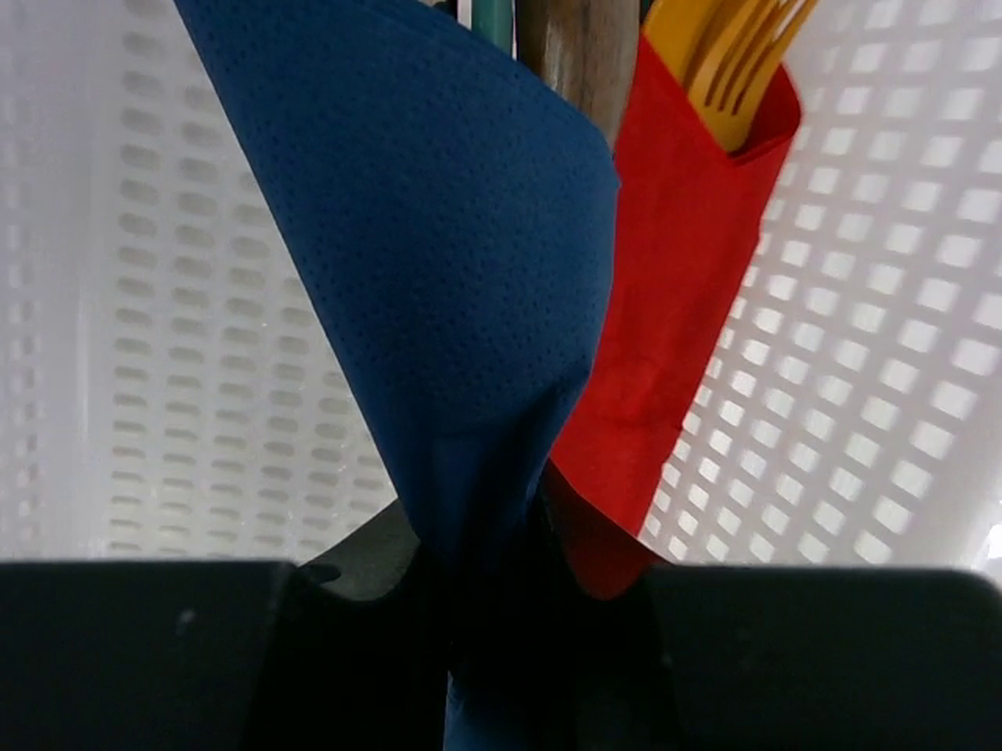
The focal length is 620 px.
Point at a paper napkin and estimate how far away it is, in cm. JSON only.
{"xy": [454, 282], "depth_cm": 7.7}
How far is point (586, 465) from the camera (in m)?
0.201
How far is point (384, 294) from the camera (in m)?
0.076
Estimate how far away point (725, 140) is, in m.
0.178
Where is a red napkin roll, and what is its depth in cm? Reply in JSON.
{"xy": [674, 282], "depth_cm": 18.0}
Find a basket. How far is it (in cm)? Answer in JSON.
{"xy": [141, 313], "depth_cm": 18.7}
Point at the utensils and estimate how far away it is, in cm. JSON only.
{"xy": [581, 46], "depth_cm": 8.3}
